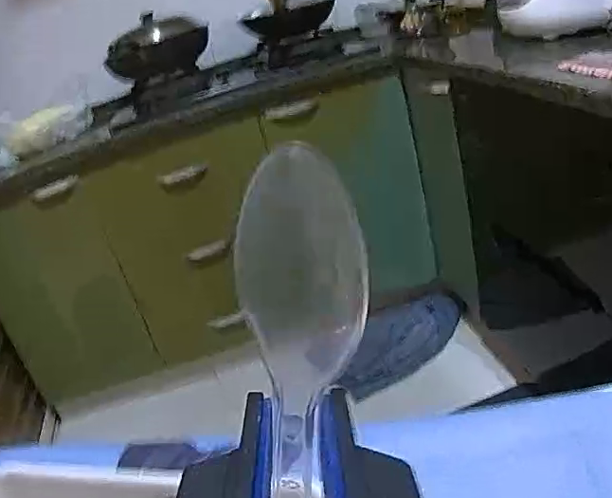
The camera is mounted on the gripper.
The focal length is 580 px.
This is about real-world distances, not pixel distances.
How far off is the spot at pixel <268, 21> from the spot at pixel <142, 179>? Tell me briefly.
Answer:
approx 57 cm
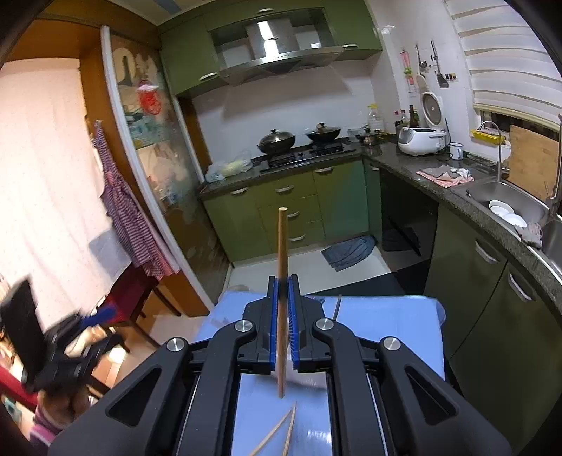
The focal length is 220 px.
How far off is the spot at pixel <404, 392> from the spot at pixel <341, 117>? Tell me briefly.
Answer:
approx 217 cm
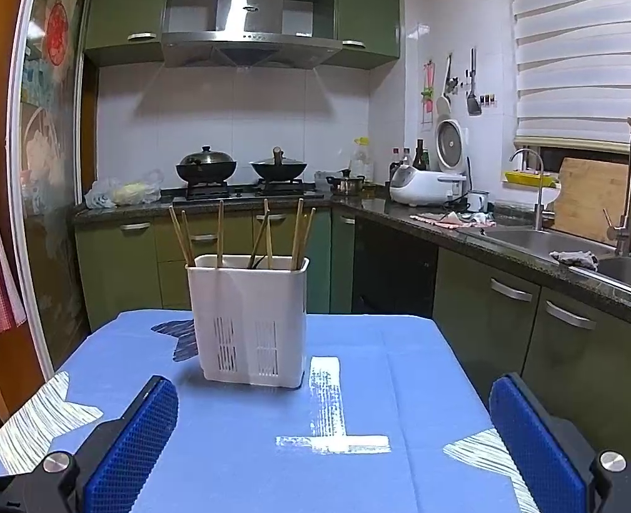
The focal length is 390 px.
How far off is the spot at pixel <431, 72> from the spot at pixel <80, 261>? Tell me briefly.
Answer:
approx 205 cm
